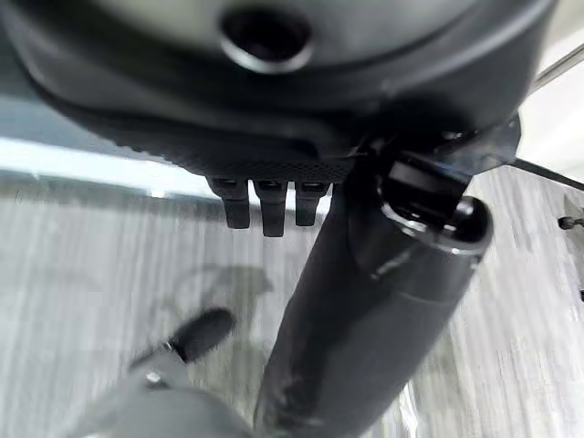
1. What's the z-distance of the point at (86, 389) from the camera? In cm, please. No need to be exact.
Somewhere near 47 centimetres.
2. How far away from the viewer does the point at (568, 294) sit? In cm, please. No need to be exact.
Roughly 116 centimetres from the viewpoint.
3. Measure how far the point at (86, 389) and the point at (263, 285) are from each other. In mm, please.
Just about 354 millimetres.
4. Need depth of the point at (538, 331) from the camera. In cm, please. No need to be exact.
I'd say 101 centimetres.
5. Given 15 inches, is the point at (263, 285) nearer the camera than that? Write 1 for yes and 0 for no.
0
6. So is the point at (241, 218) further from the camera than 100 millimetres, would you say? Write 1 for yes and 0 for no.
1
